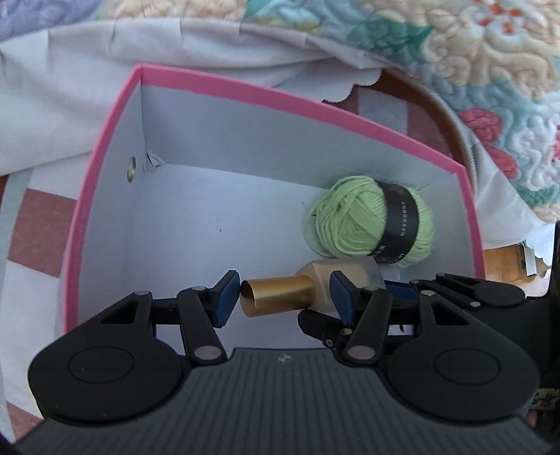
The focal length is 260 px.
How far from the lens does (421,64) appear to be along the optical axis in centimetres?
16.0

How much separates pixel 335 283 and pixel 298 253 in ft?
0.33

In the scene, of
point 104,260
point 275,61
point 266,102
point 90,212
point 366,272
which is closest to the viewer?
point 90,212

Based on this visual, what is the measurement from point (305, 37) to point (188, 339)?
0.690ft

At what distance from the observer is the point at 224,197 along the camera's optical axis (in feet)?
0.74

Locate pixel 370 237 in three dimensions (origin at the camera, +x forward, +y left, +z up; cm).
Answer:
(19.4, -6.8, -1.6)

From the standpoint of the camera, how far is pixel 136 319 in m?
0.07

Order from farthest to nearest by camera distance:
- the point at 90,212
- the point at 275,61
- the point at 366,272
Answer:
1. the point at 275,61
2. the point at 366,272
3. the point at 90,212

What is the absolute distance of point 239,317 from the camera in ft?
0.65

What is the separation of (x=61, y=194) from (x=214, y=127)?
151mm

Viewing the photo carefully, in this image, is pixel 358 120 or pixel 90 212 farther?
pixel 358 120

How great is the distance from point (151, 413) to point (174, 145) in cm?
18.8

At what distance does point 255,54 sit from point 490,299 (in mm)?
259

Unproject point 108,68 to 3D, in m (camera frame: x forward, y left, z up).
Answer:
(0.138, 0.129, 0.110)

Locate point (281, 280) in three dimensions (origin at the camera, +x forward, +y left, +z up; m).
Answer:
(0.161, 0.001, -0.041)

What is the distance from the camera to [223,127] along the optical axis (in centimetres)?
17.1

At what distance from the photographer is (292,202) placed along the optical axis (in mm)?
249

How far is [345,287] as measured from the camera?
4.72 inches

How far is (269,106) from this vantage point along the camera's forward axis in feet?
0.50

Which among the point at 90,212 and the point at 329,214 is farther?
the point at 329,214

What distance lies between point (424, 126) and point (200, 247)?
246mm

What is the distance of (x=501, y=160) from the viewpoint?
0.636ft

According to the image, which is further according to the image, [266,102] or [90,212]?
[266,102]
